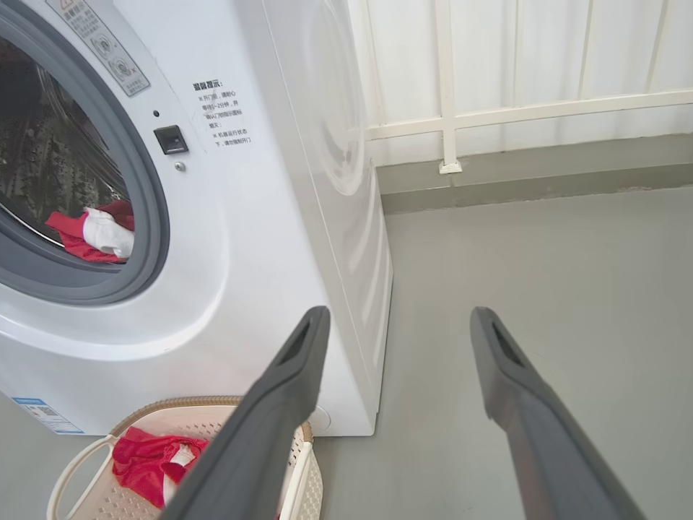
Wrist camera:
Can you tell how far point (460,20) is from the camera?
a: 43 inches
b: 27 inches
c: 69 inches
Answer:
a
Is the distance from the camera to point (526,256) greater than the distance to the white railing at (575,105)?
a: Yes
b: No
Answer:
b
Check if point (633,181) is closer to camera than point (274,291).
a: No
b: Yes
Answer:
a
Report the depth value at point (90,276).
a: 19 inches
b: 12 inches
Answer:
a
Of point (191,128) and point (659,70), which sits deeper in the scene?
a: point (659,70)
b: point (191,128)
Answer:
a
